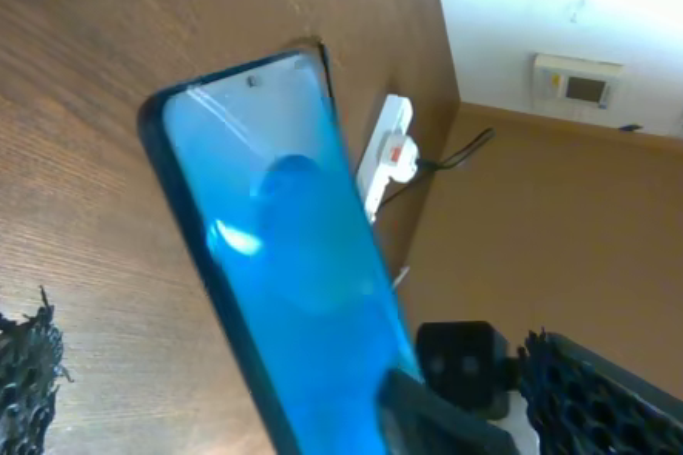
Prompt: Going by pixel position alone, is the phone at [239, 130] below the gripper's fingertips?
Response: No

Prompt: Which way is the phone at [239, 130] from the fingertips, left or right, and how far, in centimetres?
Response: Left 1.4 cm

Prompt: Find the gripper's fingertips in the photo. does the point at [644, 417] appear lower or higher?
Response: Lower

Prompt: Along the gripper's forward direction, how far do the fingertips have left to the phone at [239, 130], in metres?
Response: 0.047 m

